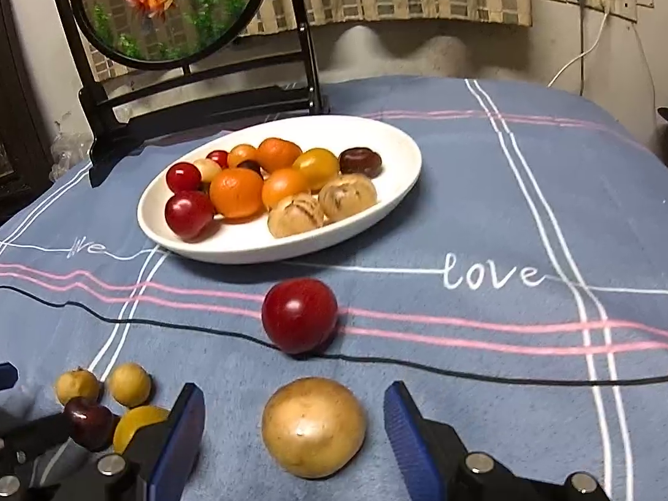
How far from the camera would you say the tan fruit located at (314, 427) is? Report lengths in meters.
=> It's about 0.147 meters away.
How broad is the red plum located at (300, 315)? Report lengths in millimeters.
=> Looks like 41 millimeters.
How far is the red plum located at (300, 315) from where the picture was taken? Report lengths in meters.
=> Depth: 0.191 meters.
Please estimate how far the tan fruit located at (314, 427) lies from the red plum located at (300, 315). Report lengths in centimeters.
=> Just about 6.3 centimeters.
